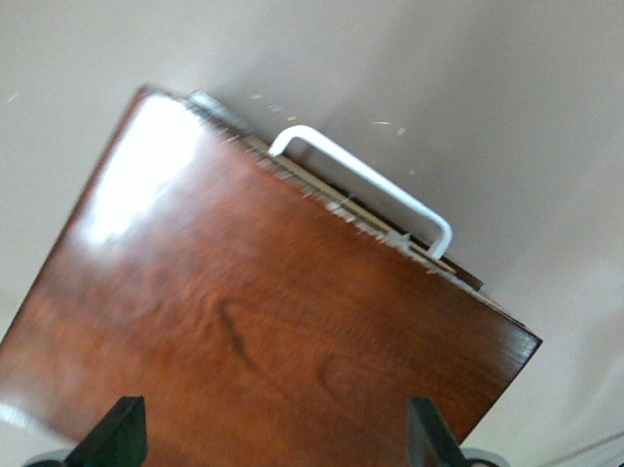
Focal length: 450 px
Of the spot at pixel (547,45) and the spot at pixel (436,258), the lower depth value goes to the spot at pixel (436,258).
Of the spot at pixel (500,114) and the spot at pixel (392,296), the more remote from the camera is the spot at pixel (500,114).
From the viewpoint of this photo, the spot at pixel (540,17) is 48.7cm away.
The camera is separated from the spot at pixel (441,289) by 32.5cm.
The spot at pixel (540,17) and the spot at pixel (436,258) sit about 30.6cm from each other.
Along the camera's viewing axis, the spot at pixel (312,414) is 34.1cm out.
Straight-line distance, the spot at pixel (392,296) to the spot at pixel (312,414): 11.2cm.
